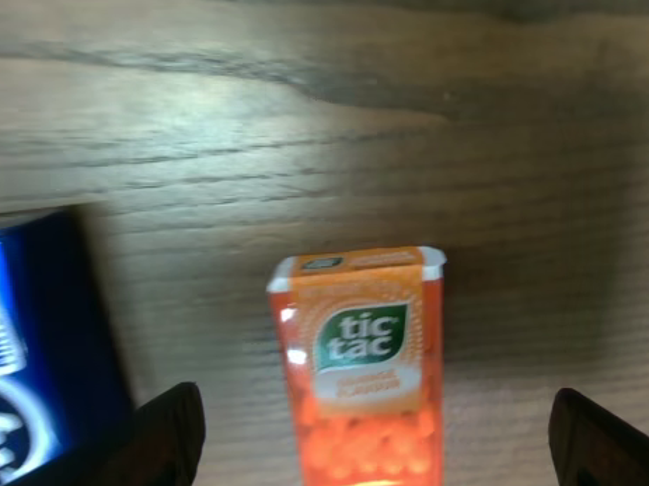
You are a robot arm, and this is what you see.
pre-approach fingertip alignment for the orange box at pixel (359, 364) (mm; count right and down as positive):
(-2, -7)
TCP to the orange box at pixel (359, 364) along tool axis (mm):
8
